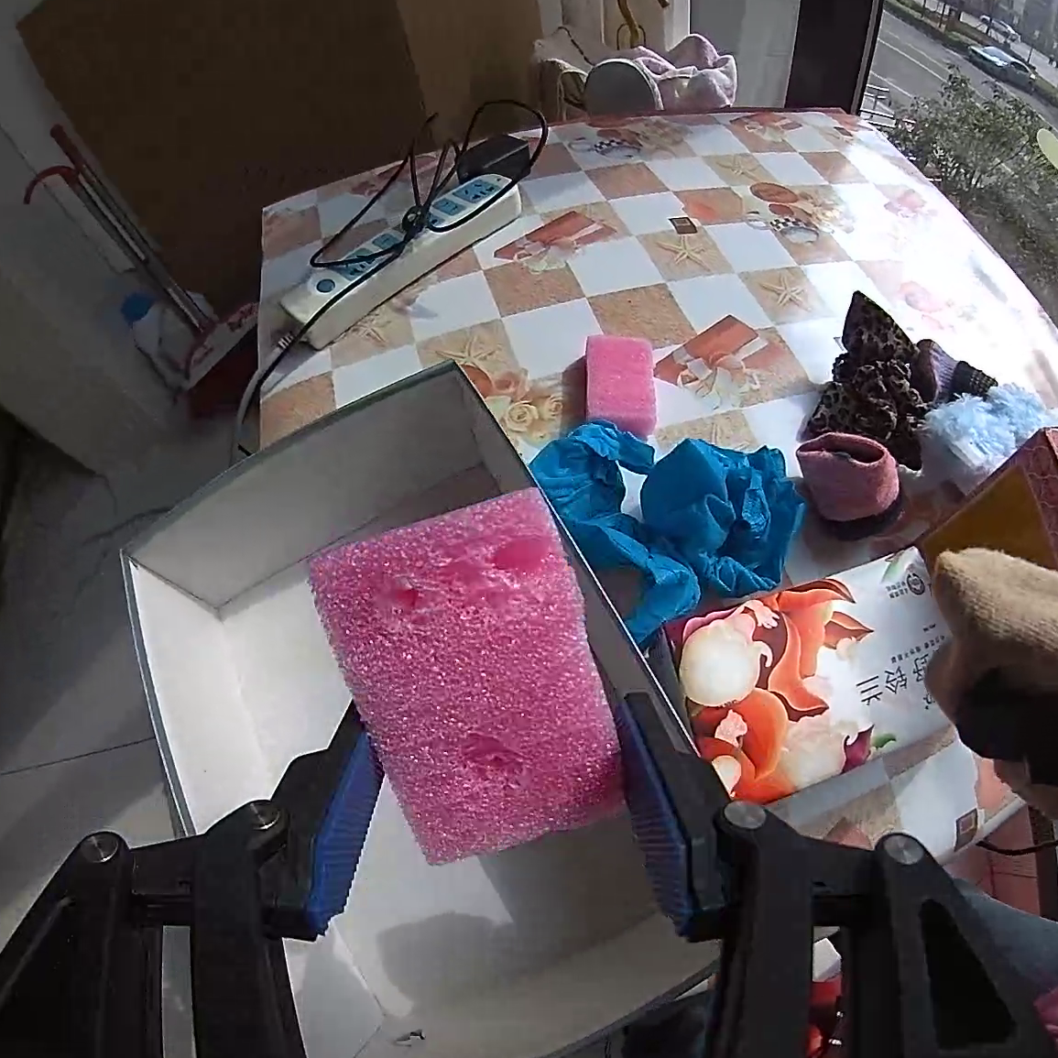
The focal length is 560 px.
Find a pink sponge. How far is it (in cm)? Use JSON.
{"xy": [455, 620], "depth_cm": 10.1}
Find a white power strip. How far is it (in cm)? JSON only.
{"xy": [364, 285], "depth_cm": 38.3}
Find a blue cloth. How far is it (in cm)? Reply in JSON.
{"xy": [720, 521], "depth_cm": 27.3}
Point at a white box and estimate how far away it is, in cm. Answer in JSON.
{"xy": [475, 967], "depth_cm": 24.3}
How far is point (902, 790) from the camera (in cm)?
24.2
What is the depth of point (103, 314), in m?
0.884
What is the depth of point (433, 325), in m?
0.395
